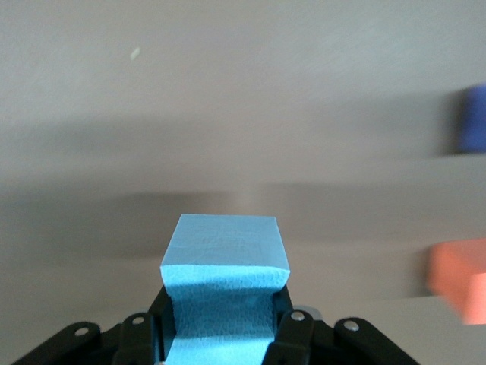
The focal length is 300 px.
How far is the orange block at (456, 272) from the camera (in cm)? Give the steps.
True size ≈ 7.4 cm
Opposite edges: (456, 241), (456, 311)
Size in pixels = 311 - 241 = 70 px
Depth = focal length × true size / size in pixels = 300 × 7.4 / 70 = 31.7 cm
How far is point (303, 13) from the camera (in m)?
0.250
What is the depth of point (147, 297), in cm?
32.8
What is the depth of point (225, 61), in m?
0.259
